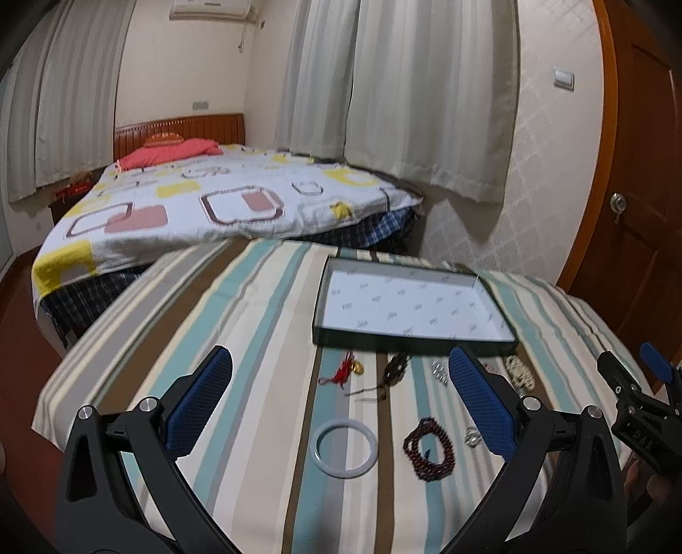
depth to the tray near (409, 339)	342 millimeters
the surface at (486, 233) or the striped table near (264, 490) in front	the striped table near (264, 490)
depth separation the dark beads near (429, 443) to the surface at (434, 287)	287 millimeters
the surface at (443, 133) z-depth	932 millimeters
